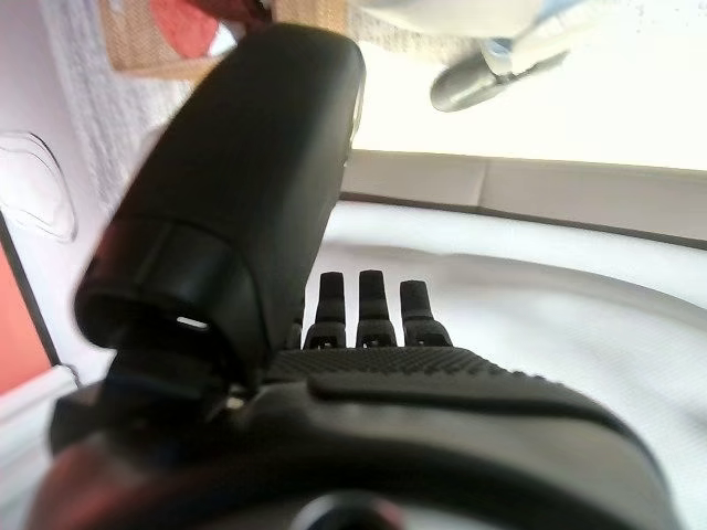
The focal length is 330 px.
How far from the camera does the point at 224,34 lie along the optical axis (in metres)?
0.57

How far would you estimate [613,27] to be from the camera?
0.45 meters

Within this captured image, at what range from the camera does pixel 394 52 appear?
25.54 inches

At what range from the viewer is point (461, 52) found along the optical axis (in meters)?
0.59

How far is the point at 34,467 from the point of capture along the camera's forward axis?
7.290 ft

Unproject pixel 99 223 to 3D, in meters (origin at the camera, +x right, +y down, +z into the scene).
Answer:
(-1.036, -0.181, 1.527)

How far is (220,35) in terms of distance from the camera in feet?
1.88

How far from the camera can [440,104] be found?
0.63m

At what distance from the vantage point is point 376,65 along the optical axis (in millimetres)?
678

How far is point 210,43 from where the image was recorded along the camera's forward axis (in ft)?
1.92
